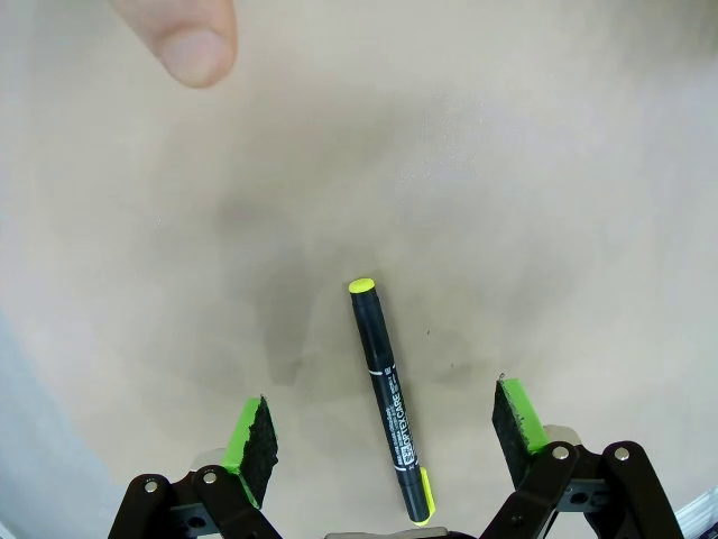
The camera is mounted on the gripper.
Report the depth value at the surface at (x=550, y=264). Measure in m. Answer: About 0.141 m.
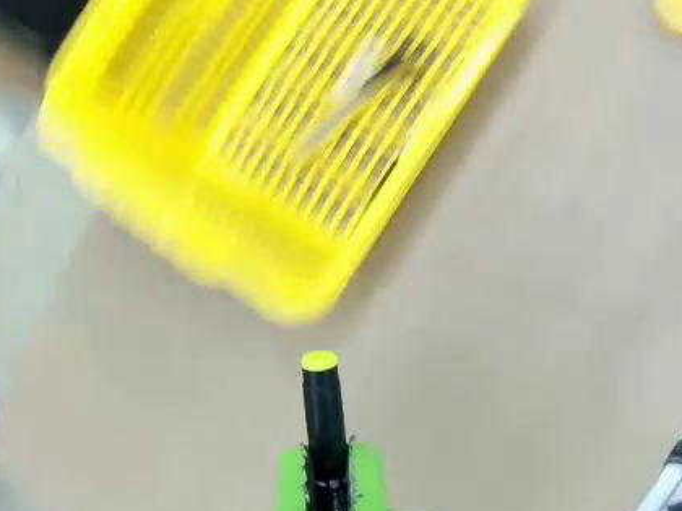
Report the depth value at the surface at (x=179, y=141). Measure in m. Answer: About 0.510 m.
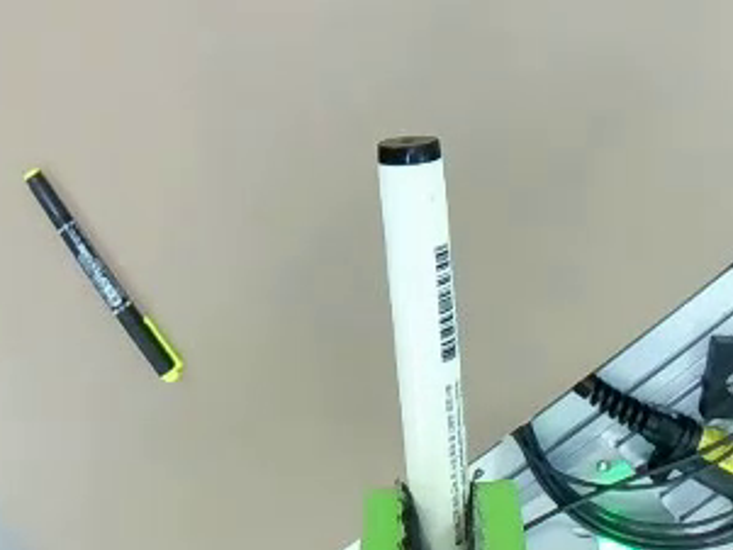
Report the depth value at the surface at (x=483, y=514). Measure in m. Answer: About 0.135 m.
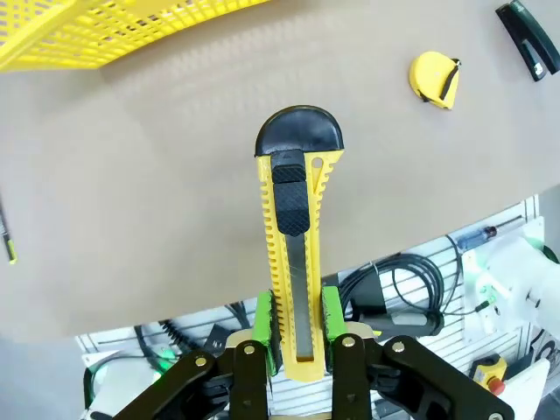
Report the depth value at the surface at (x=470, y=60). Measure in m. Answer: About 0.318 m.
